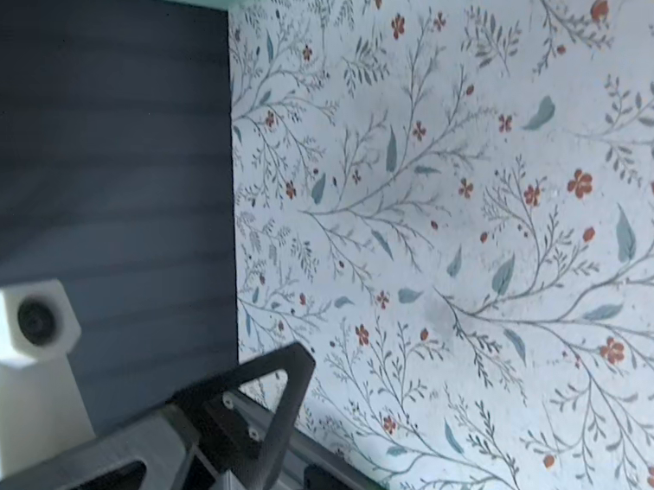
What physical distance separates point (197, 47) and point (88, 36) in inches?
4.34

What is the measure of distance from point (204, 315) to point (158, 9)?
0.33 m

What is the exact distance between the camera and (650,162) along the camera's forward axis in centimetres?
29.6

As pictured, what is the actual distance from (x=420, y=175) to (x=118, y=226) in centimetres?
37.8

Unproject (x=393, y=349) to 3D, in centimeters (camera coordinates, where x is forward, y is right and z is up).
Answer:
(49.9, 5.9, -8.4)

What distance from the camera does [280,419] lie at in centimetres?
29.8

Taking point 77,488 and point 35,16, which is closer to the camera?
point 77,488

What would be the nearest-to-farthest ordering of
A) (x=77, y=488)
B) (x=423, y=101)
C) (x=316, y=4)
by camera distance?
(x=77, y=488) < (x=423, y=101) < (x=316, y=4)

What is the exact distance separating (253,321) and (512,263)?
15.50 inches

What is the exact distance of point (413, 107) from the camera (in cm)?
45.1

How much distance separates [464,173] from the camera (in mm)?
412

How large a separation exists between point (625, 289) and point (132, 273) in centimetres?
54.4

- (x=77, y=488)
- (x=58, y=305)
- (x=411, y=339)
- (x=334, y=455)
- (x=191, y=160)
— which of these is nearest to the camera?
(x=77, y=488)

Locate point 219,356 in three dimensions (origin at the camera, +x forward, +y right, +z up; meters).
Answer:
(0.773, -0.130, -0.132)

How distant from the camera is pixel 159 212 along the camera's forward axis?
707 mm

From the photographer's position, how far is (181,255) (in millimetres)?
728

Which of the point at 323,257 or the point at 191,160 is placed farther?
the point at 191,160

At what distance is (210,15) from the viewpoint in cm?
70.6

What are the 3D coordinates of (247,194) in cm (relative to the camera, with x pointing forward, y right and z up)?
(68.8, -8.4, 5.4)

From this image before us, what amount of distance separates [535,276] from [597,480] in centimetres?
12.6

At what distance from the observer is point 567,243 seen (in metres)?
0.34

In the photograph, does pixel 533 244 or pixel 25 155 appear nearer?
pixel 533 244

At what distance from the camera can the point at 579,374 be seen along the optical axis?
0.35m
